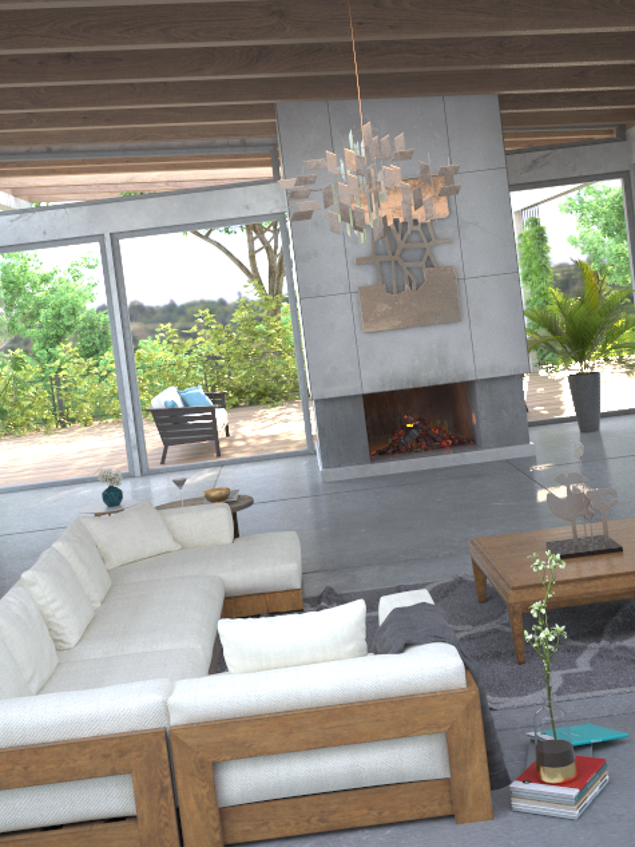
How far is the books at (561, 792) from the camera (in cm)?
383.5
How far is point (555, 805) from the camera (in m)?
3.824
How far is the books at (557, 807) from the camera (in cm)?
382.6
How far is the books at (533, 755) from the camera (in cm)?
412.4
